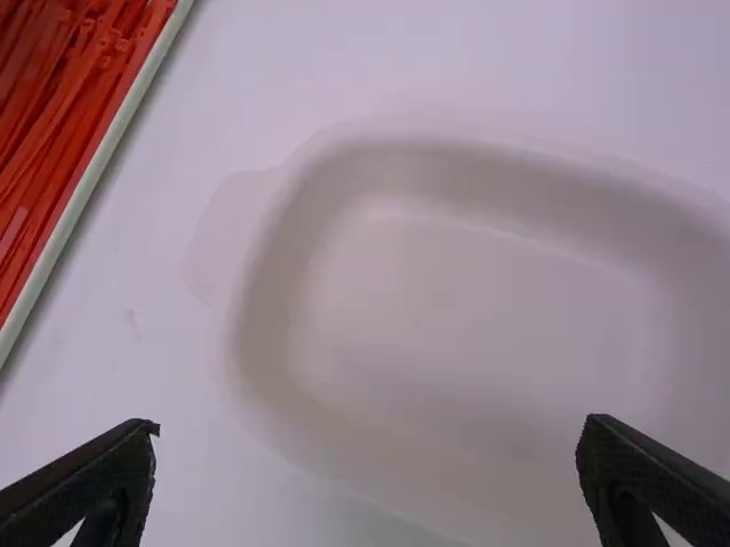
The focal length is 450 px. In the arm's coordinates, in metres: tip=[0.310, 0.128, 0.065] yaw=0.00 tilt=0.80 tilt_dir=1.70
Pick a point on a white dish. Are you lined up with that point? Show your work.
White dish: pixel (456, 154)
Spot straight below the gripper: (403, 439)
Gap right in the image ≈ 0.030 m
Gap up in the image ≈ 0.114 m
Image right, in the arm's axes = (cos(yaw), sin(yaw)) = (cos(0.00), sin(0.00)) = (1.000, 0.000)
Image up, in the arm's axes = (-sin(yaw), cos(yaw)) = (0.000, 1.000)
Move = gap right × image right + gap up × image up = 0.030 × (1.000, 0.000) + 0.114 × (0.000, 1.000) = (0.030, 0.114) m
New position = tip + move = (0.310, 0.128) + (0.030, 0.114) = (0.340, 0.242) m
Length of the move = √(0.030² + 0.114²) = 0.118 m
Lined up (within 0.02 m)? 0.118 ≥ 0.02, so no
